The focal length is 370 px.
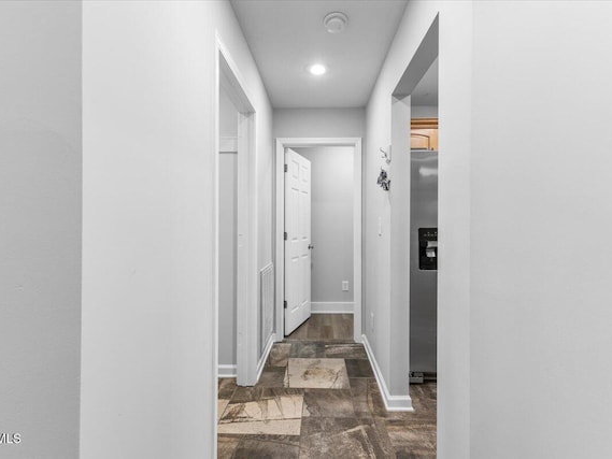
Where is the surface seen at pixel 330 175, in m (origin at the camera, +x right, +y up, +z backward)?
(0.36, 0.78, -5.31)

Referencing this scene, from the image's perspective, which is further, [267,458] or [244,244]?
[244,244]

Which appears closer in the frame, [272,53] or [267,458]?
[267,458]

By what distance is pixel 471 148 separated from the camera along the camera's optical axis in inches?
48.4

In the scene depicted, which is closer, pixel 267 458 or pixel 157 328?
pixel 157 328

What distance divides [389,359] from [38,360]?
2.28 m

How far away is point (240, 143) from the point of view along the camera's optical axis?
2.90m

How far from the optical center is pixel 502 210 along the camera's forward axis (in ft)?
3.39

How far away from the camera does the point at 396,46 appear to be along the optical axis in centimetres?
241

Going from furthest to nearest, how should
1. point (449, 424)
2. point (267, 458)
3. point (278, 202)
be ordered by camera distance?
point (278, 202) → point (267, 458) → point (449, 424)

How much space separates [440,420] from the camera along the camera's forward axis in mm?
1528

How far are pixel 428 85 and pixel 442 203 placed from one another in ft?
7.47

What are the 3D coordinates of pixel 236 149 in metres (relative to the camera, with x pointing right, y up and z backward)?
(-0.58, 0.66, -3.06)

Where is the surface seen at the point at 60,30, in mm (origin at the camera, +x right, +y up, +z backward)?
(-483, 392, -725)

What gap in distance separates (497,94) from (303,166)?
3.59 m

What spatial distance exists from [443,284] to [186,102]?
1242 mm

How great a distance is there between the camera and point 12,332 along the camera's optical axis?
66 cm

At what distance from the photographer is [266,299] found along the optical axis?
347cm

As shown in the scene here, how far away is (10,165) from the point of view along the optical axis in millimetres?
664

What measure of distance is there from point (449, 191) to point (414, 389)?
206cm

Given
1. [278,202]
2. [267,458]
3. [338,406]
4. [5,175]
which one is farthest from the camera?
[278,202]

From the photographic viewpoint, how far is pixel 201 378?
157 centimetres

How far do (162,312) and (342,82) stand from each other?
275 centimetres
